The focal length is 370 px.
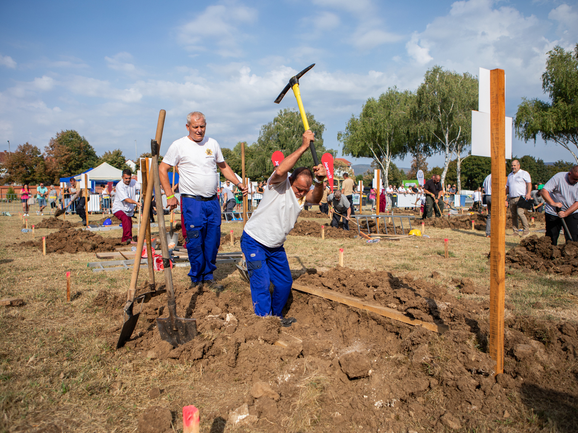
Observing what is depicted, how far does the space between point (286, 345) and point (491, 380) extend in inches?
60.0

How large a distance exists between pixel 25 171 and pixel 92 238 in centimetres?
4640

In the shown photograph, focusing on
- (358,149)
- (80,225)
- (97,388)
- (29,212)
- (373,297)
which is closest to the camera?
(97,388)

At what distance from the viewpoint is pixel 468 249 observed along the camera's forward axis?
801 centimetres

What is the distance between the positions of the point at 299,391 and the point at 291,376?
0.24m

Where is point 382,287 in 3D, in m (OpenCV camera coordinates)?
(1.12, 0.86, 4.39)

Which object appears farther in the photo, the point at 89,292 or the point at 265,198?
the point at 89,292

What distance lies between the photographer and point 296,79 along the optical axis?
165 inches

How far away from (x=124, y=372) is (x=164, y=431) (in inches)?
33.3

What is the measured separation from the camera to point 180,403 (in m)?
2.45

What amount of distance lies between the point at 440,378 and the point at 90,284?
4.63 meters

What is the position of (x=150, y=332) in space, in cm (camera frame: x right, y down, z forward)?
(-126, 106, 337)

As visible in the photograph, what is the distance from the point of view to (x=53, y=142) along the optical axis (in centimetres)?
5199

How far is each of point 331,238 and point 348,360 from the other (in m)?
7.70

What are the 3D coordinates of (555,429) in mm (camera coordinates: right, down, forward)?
(1544, 1231, 2091)

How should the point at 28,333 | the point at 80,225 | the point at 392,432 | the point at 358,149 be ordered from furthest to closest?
the point at 358,149 → the point at 80,225 → the point at 28,333 → the point at 392,432

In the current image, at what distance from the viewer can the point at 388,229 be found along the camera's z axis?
485 inches

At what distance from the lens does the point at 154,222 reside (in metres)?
12.3

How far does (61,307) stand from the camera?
4.18 metres

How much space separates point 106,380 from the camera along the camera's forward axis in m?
2.66

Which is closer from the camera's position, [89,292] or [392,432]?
[392,432]

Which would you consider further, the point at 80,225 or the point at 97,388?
the point at 80,225

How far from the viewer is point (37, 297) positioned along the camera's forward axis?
4.49 meters
